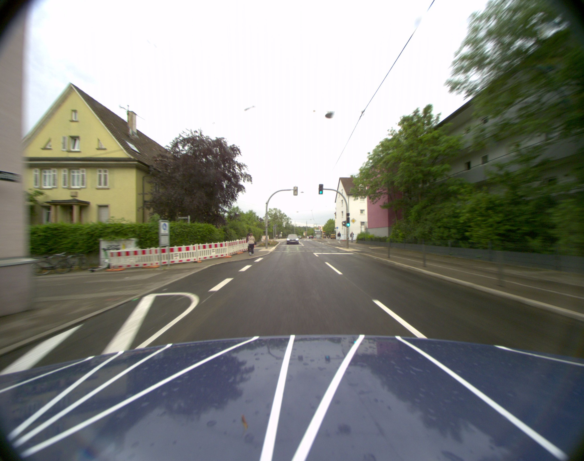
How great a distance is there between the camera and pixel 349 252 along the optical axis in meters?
16.6

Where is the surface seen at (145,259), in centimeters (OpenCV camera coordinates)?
(-935, 170, 1298)

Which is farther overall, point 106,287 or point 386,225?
point 386,225

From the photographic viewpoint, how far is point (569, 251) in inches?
302

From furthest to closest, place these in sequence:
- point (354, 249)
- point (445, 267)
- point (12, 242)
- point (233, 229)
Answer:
point (233, 229) → point (354, 249) → point (445, 267) → point (12, 242)

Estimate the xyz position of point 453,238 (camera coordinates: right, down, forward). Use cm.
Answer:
(1022, 35, 1306)

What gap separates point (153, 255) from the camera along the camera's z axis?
10.9m

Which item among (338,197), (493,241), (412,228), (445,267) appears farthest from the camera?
(338,197)

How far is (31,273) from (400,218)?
25413 mm

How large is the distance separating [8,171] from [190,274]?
5.91 m

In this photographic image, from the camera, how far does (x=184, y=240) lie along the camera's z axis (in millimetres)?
13913

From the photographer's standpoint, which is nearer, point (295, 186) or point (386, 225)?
point (295, 186)

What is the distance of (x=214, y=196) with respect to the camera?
726 inches

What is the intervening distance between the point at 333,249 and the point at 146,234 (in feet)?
48.8

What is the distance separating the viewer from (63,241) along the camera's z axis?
12.6m

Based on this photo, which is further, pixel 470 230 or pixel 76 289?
pixel 470 230

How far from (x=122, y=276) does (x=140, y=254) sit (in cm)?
157

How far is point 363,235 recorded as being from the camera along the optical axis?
93.5 ft

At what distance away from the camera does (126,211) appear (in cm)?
1725

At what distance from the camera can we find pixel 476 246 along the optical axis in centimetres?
1268

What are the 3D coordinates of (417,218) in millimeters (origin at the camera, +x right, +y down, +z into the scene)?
(9887, -1163, 16282)

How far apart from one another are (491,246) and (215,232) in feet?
55.1

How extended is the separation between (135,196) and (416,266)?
21.0 meters
